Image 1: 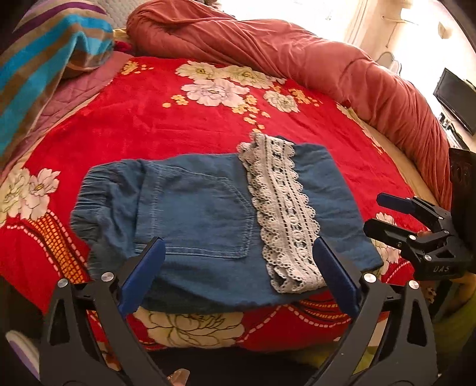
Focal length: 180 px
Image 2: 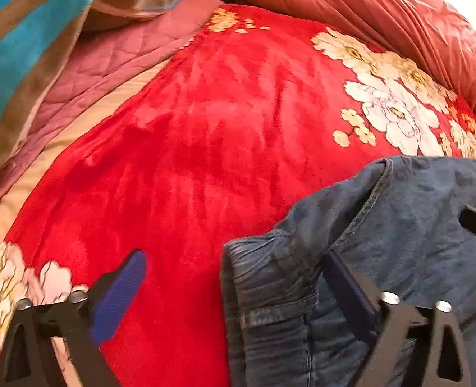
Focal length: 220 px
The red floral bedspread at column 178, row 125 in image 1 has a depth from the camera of 28.7 cm.
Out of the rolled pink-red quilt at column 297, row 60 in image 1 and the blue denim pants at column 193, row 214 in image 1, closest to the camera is the blue denim pants.
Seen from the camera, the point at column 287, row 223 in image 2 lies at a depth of 11.8 cm.
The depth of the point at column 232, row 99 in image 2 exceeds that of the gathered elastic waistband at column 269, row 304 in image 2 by 10.0 cm.
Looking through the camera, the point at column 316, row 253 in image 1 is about 10.3 cm away.
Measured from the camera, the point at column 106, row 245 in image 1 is 11.0 cm away.
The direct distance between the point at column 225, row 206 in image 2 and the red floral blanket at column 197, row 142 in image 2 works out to 5.9 cm.
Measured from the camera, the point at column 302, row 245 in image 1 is 17.9 cm away.
